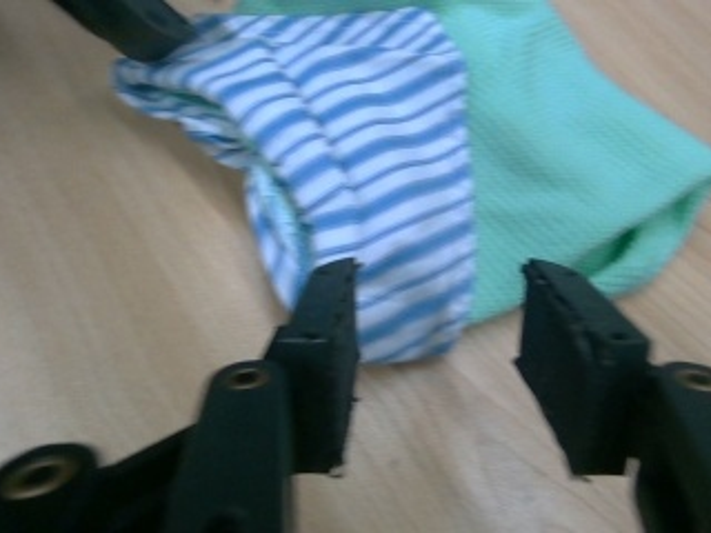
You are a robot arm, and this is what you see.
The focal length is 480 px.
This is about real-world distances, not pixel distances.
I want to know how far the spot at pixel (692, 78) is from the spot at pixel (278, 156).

Straight line: 7 in.

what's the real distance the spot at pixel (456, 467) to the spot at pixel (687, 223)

approx 4 in

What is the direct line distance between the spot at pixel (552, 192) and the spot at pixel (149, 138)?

The distance is about 5 in.

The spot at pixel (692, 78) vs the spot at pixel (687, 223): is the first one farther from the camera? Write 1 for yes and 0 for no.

1

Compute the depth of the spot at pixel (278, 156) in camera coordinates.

It's 6 in away.

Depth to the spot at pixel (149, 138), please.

That's 7 in.

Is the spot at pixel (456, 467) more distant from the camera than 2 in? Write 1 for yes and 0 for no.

1

